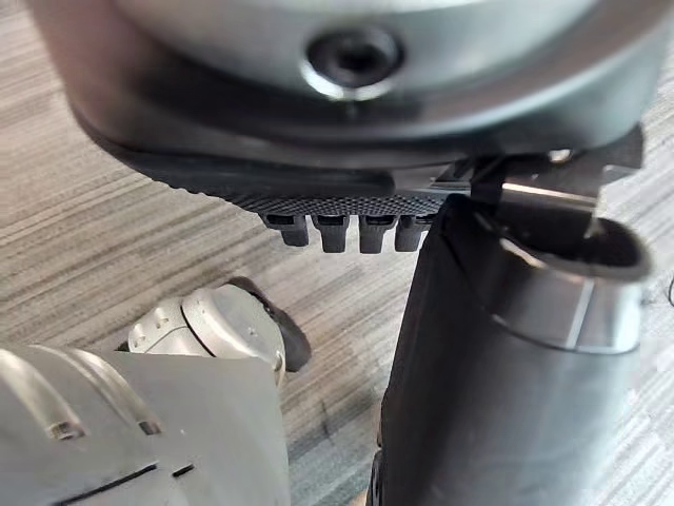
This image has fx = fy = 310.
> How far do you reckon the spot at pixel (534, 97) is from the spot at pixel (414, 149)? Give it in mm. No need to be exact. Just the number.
17
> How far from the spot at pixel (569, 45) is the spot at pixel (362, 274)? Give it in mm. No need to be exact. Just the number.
521
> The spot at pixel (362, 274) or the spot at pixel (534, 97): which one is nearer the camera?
spot at pixel (534, 97)
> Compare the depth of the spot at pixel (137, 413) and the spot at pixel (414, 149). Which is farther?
spot at pixel (137, 413)
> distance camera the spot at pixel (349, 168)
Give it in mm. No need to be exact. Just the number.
55
